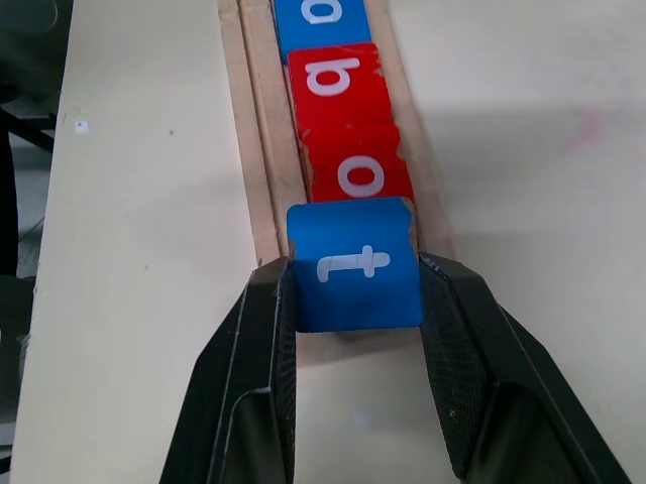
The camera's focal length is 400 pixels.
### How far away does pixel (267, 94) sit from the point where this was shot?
Approx. 14.6 centimetres.

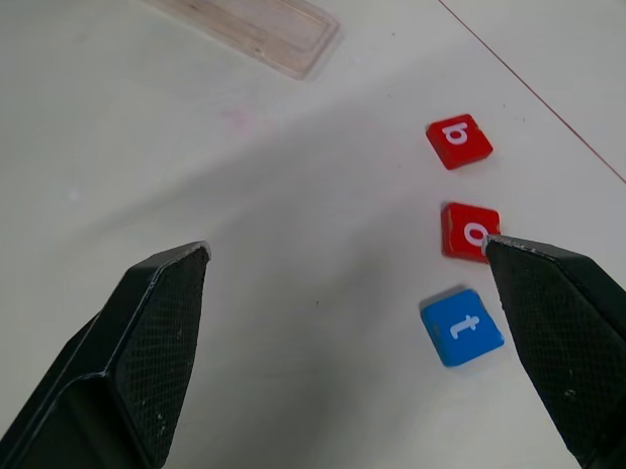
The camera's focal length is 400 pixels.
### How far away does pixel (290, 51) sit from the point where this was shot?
Approx. 27.4 centimetres.

